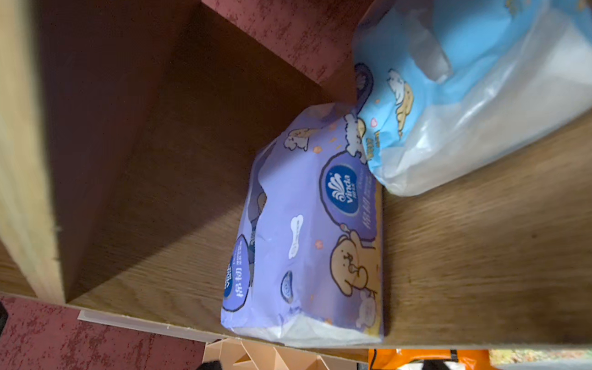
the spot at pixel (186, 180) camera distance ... 240 mm
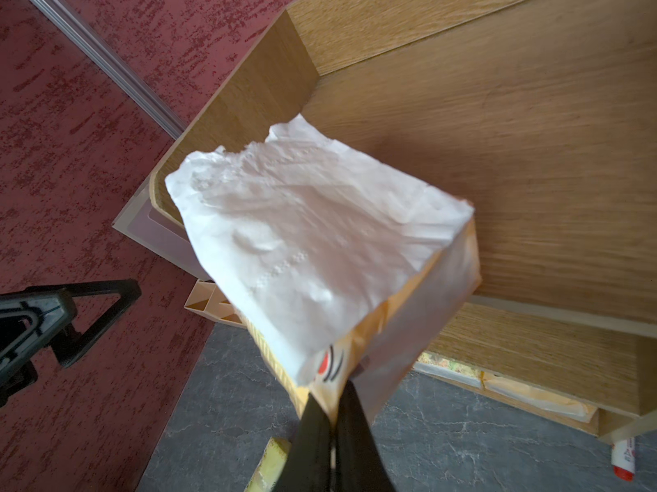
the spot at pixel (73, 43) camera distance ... 548 mm
